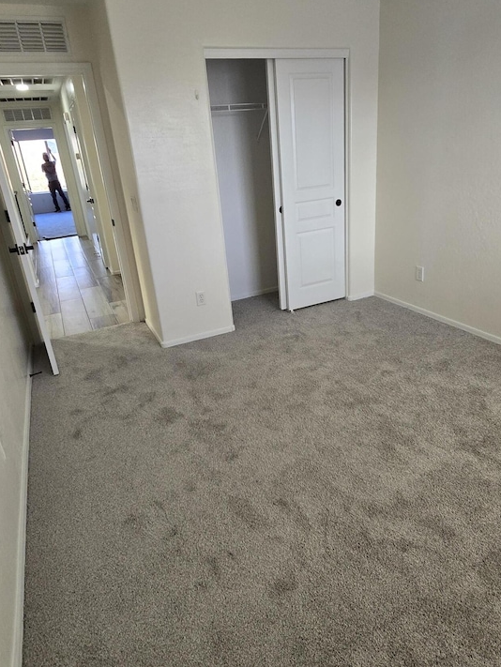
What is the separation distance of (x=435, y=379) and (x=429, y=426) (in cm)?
58

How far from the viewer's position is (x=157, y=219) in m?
3.53

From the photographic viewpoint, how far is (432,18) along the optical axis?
10.9 feet

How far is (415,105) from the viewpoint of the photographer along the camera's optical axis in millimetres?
3666

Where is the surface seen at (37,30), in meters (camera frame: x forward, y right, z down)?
(3.48, -1.65, -2.36)

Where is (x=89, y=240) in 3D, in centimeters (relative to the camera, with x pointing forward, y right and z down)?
(902, -323, -187)

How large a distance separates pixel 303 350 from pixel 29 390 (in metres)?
2.09

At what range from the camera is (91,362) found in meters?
3.74

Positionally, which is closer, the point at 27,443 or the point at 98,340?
the point at 27,443

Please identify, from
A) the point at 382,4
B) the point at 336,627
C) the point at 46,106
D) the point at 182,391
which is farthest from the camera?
the point at 46,106

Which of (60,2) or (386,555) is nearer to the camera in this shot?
(386,555)

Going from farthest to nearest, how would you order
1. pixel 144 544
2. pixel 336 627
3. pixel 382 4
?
pixel 382 4 > pixel 144 544 > pixel 336 627

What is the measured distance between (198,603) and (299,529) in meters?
0.51

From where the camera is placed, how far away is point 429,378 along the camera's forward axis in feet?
9.92

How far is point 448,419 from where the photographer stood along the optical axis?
8.43 feet

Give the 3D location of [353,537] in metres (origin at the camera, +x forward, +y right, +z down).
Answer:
(1.88, 0.44, 0.86)

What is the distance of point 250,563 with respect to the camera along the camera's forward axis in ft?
5.95

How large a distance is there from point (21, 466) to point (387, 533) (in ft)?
6.15

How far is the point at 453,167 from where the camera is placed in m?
3.45

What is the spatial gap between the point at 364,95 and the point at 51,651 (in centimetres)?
443

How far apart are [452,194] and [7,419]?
350cm

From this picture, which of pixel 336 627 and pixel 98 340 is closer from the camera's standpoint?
pixel 336 627

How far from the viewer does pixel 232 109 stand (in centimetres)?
428
